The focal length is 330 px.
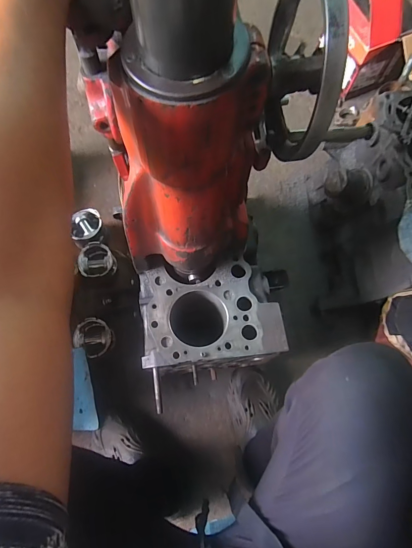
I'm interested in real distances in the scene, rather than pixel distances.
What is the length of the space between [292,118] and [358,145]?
35.1 cm

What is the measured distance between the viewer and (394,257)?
699 millimetres

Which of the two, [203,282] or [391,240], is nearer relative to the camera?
[203,282]

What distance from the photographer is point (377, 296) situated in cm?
73.6

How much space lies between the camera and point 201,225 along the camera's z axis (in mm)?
386

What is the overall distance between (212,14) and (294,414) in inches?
16.57

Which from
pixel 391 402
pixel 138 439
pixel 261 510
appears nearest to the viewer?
pixel 391 402

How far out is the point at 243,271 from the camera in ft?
1.86

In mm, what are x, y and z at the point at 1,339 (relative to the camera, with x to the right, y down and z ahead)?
(-86, 28, 126)

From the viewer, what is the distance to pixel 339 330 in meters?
0.85

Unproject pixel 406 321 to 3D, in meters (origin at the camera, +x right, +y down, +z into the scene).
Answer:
(0.389, 0.099, 0.678)

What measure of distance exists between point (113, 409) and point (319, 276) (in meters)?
0.61

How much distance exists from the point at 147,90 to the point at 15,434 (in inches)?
8.41

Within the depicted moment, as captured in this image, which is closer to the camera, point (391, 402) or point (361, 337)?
point (391, 402)

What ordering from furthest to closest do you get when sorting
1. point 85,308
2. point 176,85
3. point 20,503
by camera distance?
point 85,308, point 176,85, point 20,503

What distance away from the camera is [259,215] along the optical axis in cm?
96.4

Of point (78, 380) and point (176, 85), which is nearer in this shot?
point (176, 85)

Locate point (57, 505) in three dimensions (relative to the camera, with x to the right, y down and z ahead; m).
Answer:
(-0.060, 0.094, 0.119)

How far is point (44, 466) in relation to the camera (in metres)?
0.12

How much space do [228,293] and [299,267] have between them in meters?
0.41

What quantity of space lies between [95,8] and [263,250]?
0.73 m

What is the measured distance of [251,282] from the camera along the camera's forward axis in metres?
0.56

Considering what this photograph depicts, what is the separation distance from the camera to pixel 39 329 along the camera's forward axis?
0.14m
